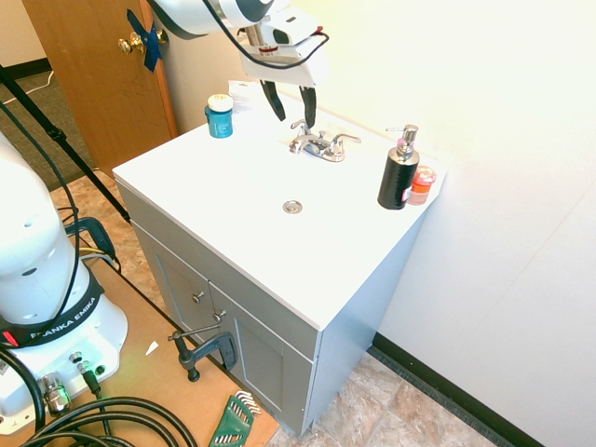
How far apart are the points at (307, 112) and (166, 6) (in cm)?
28.9
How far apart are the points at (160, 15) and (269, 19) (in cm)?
16.7
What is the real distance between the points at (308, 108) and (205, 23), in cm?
23.0
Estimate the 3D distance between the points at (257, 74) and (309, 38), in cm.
15.7
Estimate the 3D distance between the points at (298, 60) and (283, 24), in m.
0.061
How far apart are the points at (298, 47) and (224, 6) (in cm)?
13.3
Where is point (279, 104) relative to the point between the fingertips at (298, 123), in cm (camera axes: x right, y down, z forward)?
-3.9, -3.9, 0.1
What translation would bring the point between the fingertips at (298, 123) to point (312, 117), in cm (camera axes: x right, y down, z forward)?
2.7, 0.2, -4.9
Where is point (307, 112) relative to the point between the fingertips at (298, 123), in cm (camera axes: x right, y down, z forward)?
1.8, -0.5, -5.9
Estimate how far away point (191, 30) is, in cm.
57.0
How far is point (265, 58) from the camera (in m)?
0.681
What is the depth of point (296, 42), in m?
0.593
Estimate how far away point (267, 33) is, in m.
0.606
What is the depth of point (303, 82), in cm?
66.1
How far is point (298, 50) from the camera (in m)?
0.600
